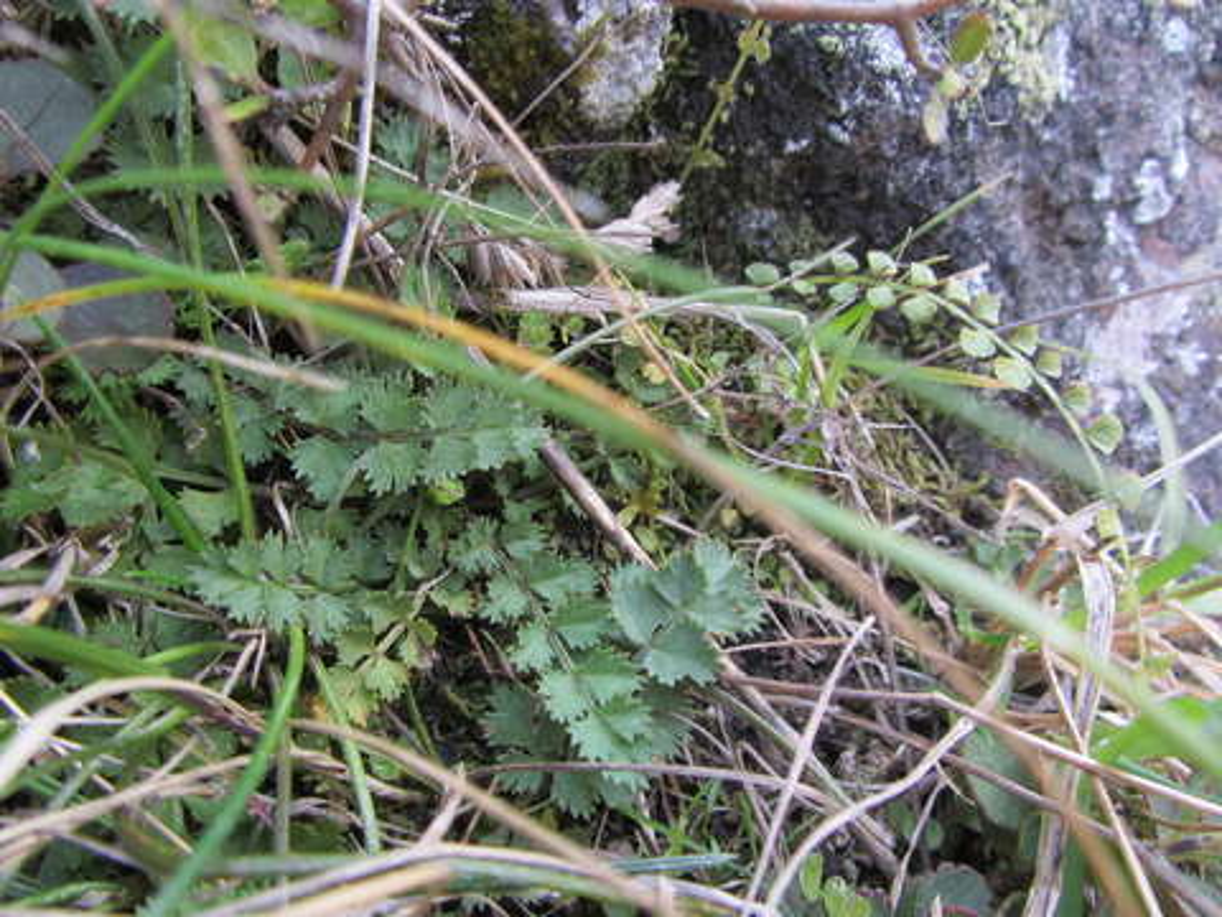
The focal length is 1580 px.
Is the curved blade of grass at (352, 762) more distant from the camera than 30 centimeters? Reply YES or NO.
Answer: NO.
Please compute the straight-line distance between the green serrated leaf at (98, 495) and the curved blade of grass at (352, 762). (Unit: cm)
Answer: 3.6 centimeters.
Check whether the distance from the camera to the small green leaflet at (686, 612) is below 8.1 centimeters. Reply YES or NO.
Answer: NO.
Give the depth of the green serrated leaf at (98, 495) relative to the camera. (Unit: cm)
Answer: 15.6 centimeters.
Which is farther out, the point at (225, 47) or the point at (698, 57)?
Answer: The point at (698, 57).
